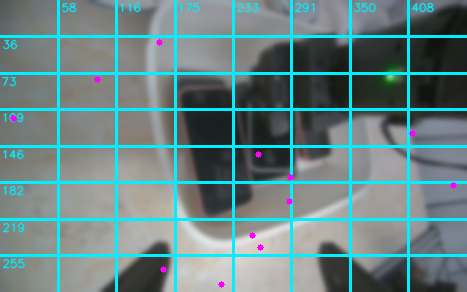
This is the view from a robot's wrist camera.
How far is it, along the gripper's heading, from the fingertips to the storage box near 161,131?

8.7 cm

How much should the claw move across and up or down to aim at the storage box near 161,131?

left: 7.4 cm; up: 3.5 cm

